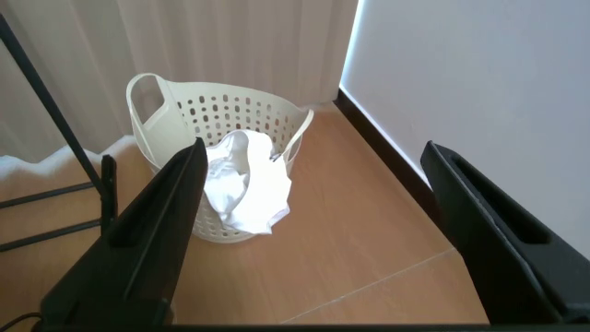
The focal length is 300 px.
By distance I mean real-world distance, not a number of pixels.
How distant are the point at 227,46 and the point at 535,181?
0.957 metres

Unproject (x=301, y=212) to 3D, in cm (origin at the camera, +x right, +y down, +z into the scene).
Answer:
(2.6, 14.8, 97.8)

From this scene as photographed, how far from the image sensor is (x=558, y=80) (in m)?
0.596

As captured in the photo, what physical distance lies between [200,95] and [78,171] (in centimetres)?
54.1

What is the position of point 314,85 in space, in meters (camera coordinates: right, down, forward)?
(0.090, -0.350, 1.288)

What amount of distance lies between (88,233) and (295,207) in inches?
24.36

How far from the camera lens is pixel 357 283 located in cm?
82.9

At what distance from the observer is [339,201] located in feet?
3.362

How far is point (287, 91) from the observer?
1.256 metres

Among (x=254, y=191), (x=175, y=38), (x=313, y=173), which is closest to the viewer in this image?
(x=254, y=191)

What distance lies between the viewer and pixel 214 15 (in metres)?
0.923

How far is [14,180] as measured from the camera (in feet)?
3.217

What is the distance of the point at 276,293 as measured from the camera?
31.25 inches

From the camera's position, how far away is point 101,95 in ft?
3.229

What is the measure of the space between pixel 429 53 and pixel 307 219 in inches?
24.32

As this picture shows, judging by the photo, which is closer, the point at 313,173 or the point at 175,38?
the point at 175,38

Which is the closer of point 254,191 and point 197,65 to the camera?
point 254,191

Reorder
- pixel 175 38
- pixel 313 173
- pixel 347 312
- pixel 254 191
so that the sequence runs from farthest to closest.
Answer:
pixel 313 173
pixel 175 38
pixel 347 312
pixel 254 191

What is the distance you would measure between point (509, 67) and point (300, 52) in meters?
0.693

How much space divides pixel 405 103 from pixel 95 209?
1.057 m

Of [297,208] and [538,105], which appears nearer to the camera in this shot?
[538,105]

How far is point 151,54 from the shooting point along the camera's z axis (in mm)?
943

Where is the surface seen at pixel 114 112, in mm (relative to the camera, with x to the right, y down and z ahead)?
(-630, -193, 1047)
